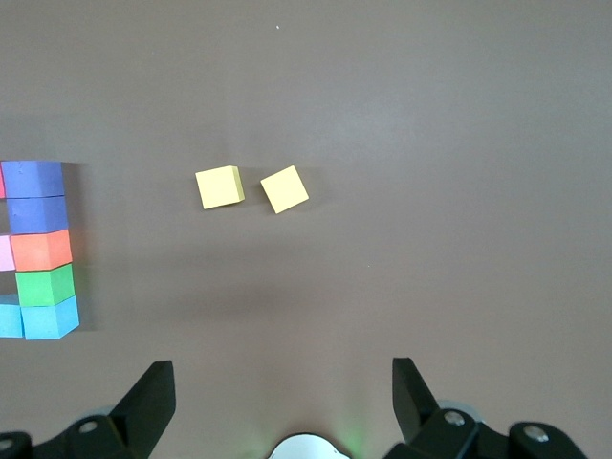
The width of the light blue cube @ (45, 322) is 6 cm.
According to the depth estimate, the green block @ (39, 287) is 63 cm from the camera.
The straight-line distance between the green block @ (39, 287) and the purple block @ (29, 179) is 19 cm.
